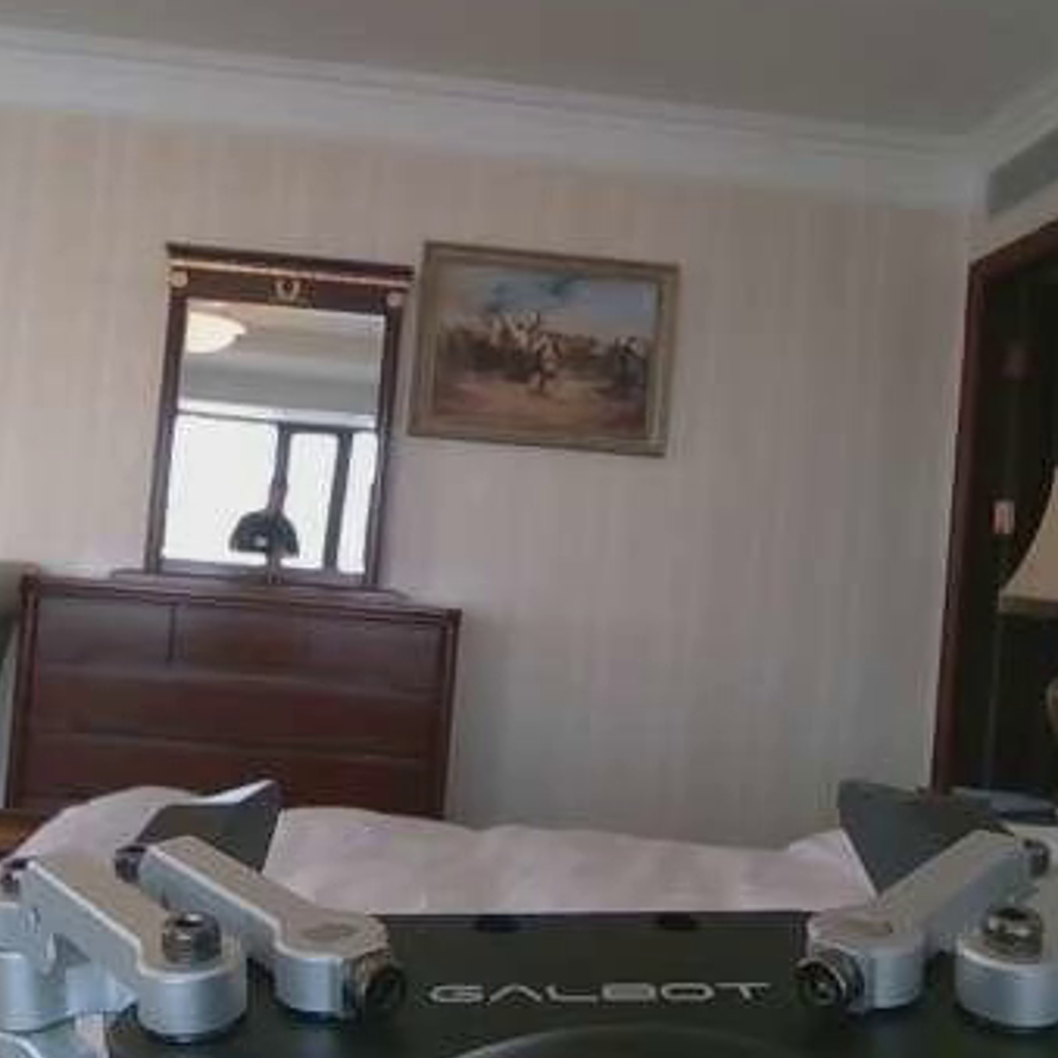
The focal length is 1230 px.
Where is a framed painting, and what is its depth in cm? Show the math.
Location: (541, 351)
Edge pixels: (420, 338), (672, 359)
Apparent size = √((672 − 420)² + (359 − 338)²) = 253 px
True size ≈ 78.5 cm
Distance = focal length × true size / apparent size = 1230 × 78.5 / 253 = 381.6 cm
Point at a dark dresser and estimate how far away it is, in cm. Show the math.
Location: (195, 681)
Edge pixels: (15, 692), (452, 700)
Apparent size = √((452 − 15)² + (700 − 692)²) = 437 px
True size ≈ 113.7 cm
Distance = focal length × true size / apparent size = 1230 × 113.7 / 437 = 320.0 cm
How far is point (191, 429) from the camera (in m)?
3.669
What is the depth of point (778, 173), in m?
3.894
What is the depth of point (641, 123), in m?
3.857
